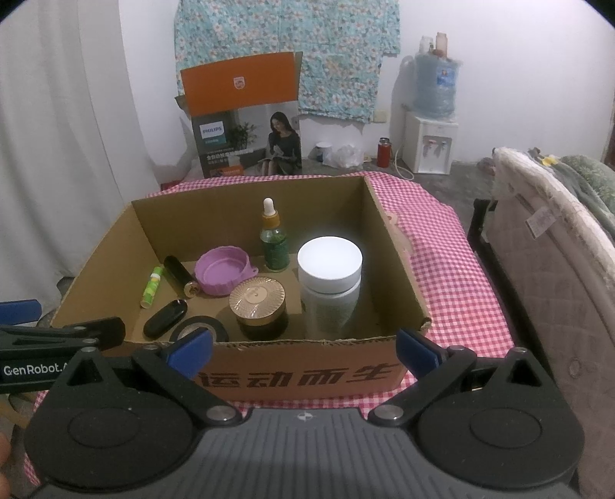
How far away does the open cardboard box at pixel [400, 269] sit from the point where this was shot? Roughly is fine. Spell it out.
twenty-one centimetres
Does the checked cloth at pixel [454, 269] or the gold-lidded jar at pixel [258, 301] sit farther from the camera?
the checked cloth
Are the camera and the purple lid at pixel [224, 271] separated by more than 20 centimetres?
yes
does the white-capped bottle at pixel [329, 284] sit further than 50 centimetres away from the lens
no
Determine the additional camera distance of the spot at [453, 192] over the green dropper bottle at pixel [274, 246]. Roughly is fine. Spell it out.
one hundred ten centimetres
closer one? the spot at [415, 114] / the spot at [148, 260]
the spot at [148, 260]
